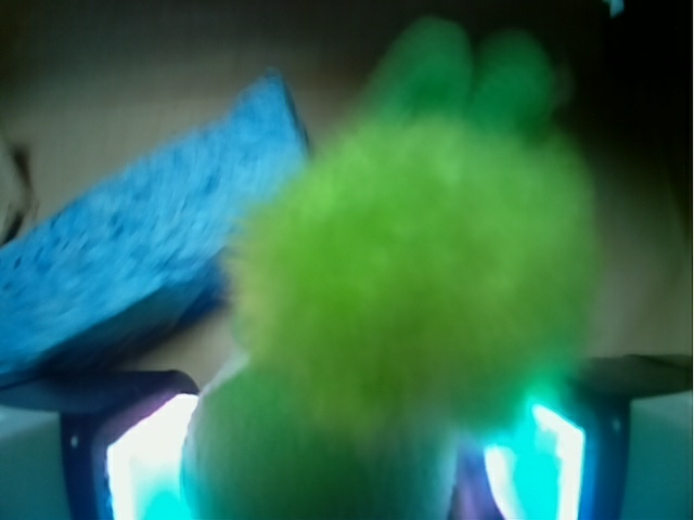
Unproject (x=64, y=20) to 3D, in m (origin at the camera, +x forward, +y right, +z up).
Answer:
(0.089, -0.074, 0.068)

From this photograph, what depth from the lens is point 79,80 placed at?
0.094 m

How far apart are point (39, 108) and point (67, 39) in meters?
0.021

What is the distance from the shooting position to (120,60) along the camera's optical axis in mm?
92

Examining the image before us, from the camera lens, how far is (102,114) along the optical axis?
95 millimetres

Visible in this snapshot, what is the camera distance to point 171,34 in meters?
0.091

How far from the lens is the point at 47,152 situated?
0.311 feet

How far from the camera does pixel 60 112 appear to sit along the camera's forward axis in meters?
0.095

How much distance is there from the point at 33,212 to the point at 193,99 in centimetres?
5.3

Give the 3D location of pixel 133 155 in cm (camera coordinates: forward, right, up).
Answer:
(9.4, -5.3, 3.0)

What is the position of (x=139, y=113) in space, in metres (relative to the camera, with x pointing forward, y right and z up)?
(0.094, -0.052, 0.042)

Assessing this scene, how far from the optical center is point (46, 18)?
3.46 inches

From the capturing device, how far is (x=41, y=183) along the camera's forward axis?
9.3 centimetres

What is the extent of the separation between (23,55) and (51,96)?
0.015 meters

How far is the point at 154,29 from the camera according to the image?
90 millimetres

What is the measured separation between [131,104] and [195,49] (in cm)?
2.3
